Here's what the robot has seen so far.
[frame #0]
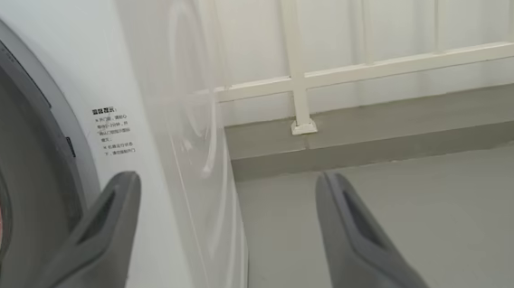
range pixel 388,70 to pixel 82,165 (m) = 1.12
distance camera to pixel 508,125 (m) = 1.23
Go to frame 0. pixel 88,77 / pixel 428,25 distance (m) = 1.20
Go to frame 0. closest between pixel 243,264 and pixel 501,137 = pixel 243,264
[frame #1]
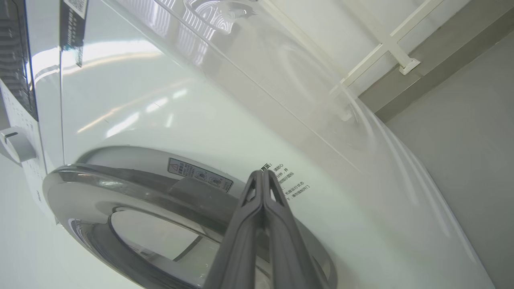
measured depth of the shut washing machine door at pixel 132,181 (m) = 0.16
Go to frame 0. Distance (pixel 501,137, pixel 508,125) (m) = 0.03
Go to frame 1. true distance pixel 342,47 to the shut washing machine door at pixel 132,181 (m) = 1.08
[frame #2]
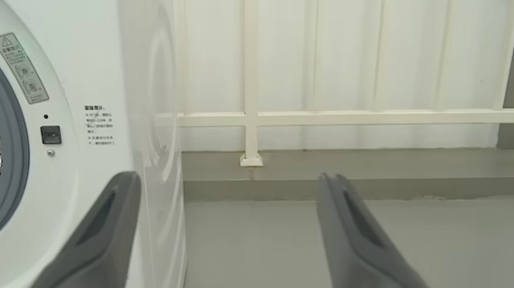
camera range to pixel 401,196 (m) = 1.41
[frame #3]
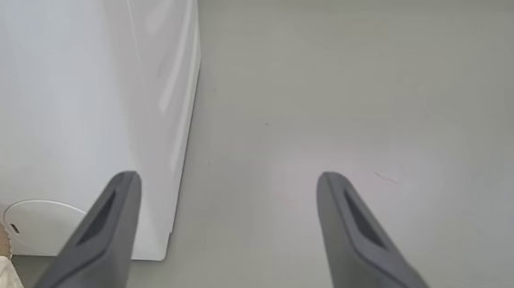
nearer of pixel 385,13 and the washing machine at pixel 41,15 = washing machine at pixel 41,15
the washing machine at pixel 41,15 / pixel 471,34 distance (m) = 0.85
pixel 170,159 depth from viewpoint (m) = 0.52
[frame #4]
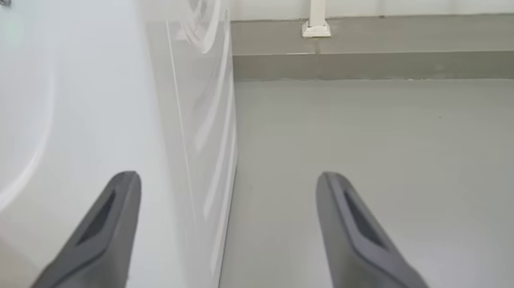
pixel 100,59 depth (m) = 0.28
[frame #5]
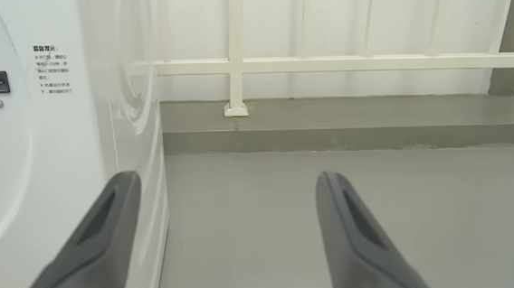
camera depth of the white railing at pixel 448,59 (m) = 1.41
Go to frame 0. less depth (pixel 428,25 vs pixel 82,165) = pixel 82,165
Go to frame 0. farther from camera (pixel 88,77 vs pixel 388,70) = pixel 388,70
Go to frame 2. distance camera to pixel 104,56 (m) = 0.45
